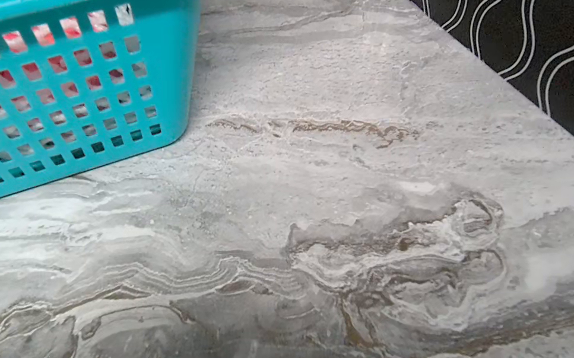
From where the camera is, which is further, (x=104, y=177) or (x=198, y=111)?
(x=198, y=111)

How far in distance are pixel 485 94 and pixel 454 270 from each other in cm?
13.7

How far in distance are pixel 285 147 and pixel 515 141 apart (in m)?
0.130

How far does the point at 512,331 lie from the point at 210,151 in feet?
0.537

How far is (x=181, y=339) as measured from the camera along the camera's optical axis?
0.157 meters

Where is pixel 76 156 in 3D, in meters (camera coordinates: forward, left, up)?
(0.208, 0.117, 0.011)

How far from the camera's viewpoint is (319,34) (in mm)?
319

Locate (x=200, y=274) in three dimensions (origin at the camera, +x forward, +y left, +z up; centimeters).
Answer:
(17.7, 4.0, -4.1)

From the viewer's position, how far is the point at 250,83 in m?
0.273

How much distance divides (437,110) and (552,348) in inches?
5.49

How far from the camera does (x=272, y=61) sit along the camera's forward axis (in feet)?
0.956

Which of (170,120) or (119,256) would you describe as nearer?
(119,256)

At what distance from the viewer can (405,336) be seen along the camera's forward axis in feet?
0.532

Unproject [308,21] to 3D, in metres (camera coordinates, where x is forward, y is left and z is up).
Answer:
(0.334, -0.015, 0.118)

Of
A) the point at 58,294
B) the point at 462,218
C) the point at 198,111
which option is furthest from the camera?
the point at 198,111

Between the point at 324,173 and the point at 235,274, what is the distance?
0.241ft

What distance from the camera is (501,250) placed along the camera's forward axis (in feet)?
0.627

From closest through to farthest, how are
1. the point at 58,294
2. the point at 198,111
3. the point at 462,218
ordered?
1. the point at 58,294
2. the point at 462,218
3. the point at 198,111

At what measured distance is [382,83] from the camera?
0.277 meters

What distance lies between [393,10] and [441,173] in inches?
7.06

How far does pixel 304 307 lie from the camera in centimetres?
16.9

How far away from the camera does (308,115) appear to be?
0.251 m

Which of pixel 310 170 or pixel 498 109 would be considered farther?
pixel 498 109
